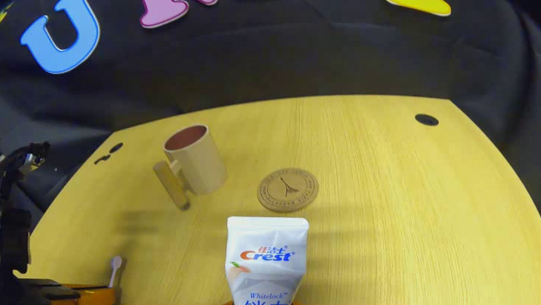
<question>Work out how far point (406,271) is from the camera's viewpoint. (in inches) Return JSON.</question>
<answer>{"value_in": 8.0}</answer>
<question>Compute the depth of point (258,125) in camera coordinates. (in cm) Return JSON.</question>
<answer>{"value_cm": 52.5}</answer>
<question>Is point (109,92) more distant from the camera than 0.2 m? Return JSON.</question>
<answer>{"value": true}</answer>
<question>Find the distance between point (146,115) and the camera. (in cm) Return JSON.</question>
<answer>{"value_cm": 64.9}</answer>
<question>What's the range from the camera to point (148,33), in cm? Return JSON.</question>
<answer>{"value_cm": 44.2}</answer>
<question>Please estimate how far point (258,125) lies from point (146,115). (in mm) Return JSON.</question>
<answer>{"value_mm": 370}</answer>
